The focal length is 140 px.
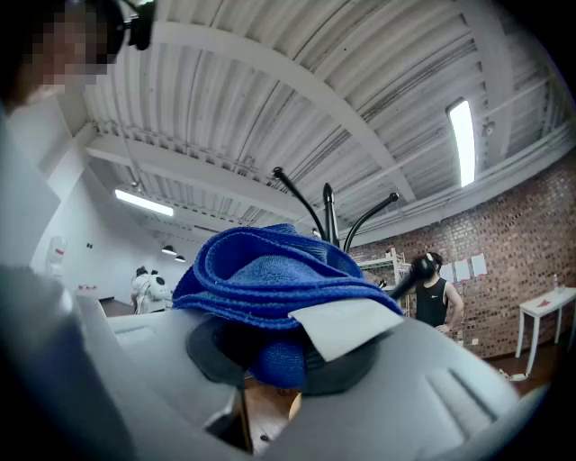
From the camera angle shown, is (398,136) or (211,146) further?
(211,146)

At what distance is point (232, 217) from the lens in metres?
3.185

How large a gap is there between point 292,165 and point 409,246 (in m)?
2.294

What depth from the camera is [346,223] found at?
2.931 meters

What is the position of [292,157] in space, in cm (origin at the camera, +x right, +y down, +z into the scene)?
(7.1, -86.5, 156.3)

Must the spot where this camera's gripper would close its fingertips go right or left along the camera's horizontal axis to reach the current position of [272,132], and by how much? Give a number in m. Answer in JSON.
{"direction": "left", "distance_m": 0.151}

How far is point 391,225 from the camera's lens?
2.188m

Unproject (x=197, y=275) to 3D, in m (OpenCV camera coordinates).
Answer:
(-0.049, 0.026, 0.065)

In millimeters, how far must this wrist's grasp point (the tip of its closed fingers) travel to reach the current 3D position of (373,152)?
1540

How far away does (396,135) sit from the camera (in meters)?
1.063

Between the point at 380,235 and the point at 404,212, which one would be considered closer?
the point at 404,212

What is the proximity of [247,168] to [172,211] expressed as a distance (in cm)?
145.6

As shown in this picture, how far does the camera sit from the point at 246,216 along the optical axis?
10.189ft

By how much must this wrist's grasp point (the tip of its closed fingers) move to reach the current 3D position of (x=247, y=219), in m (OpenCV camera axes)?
(-0.969, -0.254, 3.130)

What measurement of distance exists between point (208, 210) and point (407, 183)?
372.3cm

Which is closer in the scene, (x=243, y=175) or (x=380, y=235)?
(x=243, y=175)

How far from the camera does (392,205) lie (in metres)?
2.168

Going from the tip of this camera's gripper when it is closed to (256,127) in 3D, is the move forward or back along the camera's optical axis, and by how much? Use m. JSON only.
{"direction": "forward", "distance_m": 1.110}

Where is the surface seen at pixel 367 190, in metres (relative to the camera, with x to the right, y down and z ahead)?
(1.306, -0.602, 1.984)

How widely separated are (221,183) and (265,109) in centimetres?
107.8

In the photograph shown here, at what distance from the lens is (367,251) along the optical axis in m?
2.520

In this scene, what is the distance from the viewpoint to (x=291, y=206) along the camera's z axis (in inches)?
87.38

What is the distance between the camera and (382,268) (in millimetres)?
2131

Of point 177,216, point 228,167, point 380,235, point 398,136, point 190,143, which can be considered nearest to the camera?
point 398,136

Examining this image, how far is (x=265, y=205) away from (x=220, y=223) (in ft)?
6.389

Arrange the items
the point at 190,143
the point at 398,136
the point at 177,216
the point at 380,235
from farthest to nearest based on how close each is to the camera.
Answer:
the point at 177,216 → the point at 380,235 → the point at 190,143 → the point at 398,136

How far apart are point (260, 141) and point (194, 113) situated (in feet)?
2.585
